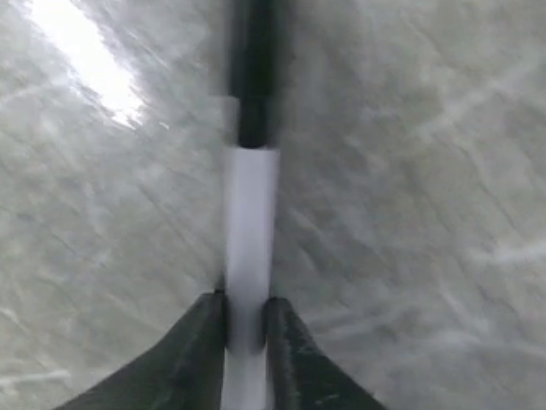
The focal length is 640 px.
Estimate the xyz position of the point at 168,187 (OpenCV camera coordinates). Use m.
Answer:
(-0.023, -0.004, 0.144)

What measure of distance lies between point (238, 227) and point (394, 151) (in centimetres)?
3.8

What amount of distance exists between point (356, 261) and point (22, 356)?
0.287ft

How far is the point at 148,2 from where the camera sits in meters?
0.131

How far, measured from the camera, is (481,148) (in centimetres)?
14.0

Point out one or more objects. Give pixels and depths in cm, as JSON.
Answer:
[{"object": "white pen", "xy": [251, 205], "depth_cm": 13.7}]

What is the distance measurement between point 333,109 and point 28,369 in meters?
0.101

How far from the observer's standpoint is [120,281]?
0.152 m

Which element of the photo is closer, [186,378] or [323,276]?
[186,378]

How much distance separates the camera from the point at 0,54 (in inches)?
5.30

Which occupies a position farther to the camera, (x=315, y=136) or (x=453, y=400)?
(x=453, y=400)

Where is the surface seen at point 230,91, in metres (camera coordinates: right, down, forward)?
(-0.009, -0.023, 0.132)

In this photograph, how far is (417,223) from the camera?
146 mm

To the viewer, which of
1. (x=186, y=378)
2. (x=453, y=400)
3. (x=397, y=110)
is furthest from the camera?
(x=453, y=400)

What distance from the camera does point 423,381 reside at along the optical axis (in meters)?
0.161

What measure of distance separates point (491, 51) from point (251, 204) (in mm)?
59

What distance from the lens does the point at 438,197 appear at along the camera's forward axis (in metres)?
0.144

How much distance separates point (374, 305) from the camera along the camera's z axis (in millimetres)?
154
